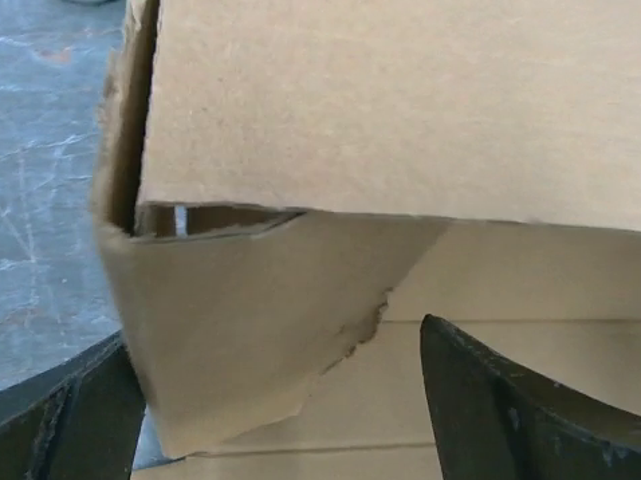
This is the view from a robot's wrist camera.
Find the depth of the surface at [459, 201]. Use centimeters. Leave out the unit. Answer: 7.5
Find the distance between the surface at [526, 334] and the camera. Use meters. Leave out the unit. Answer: 0.275
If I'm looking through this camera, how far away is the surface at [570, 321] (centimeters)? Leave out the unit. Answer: 28.2
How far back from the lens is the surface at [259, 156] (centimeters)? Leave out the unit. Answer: 7.2
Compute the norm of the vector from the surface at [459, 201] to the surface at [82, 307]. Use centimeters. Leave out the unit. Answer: 20.7
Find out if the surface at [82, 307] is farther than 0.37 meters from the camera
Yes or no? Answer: No
